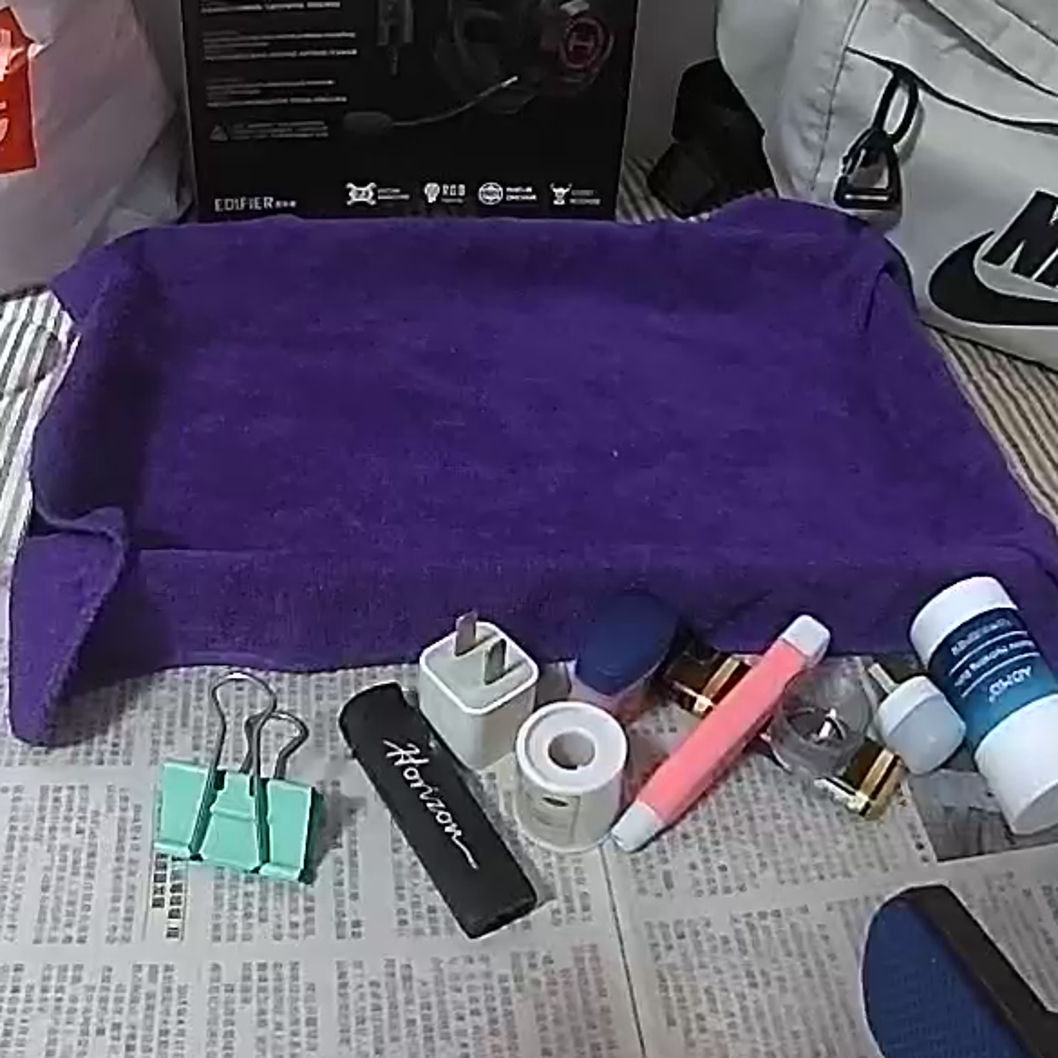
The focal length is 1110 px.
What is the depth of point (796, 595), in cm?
32.4
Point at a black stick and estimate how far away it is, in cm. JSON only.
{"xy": [436, 811], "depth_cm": 29.0}
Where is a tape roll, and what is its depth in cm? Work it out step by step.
Pixel: (568, 767)
Edge pixels: (555, 849), (578, 701)
Size in pixels = sqrt((578 - 555)^2 + (849 - 701)^2) = 150 px
Physical size ≈ 4.0 cm
Distance = focal length * physical size / size in pixels = 1110 * 4.0 / 150 = 29.6 cm
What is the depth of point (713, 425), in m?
0.415
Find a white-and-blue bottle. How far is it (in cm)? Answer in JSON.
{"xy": [999, 704], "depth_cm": 28.9}
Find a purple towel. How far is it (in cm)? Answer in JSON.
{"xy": [514, 424], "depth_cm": 41.5}
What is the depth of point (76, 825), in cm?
29.8
